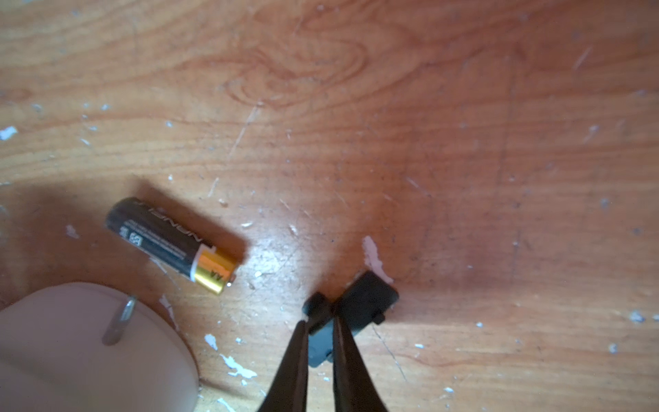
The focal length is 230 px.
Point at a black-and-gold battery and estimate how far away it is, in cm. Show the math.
Location: (136, 220)
Edge pixels: (113, 207), (231, 281)
Size in pixels = √((231 - 113)² + (281 - 207)²) = 139 px
True size ≈ 5.0 cm
Depth = focal length × true size / size in pixels = 230 × 5.0 / 139 = 8.3 cm
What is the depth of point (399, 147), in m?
0.07
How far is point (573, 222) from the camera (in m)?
0.07
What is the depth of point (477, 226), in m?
0.08
